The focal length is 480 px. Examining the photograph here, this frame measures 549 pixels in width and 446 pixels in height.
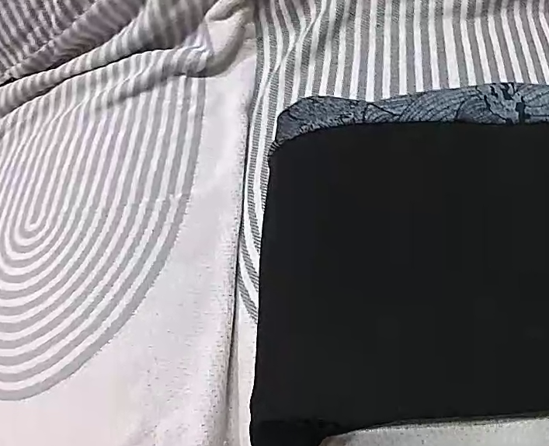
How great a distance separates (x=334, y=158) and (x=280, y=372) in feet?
0.410

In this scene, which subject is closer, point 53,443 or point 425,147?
point 425,147

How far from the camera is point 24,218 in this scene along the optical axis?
44.5 centimetres

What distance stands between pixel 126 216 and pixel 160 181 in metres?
0.043

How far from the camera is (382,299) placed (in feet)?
0.782

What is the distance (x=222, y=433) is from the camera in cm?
33.1

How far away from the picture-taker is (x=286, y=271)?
0.263m

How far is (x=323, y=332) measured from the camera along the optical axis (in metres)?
0.240

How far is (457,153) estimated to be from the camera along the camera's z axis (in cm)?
25.8

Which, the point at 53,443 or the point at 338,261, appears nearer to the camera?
the point at 338,261

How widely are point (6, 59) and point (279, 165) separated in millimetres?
434

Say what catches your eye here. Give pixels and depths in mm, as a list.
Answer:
- bed (46, 444): 342 mm

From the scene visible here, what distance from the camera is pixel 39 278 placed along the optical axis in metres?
0.407

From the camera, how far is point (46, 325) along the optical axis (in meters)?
0.381

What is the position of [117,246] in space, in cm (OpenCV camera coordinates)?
(-13.5, 1.6, 39.9)

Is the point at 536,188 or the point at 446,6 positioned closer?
the point at 536,188

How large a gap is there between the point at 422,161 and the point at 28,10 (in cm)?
47.5

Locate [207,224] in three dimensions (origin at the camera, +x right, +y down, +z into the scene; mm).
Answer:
(-56, 1, 400)
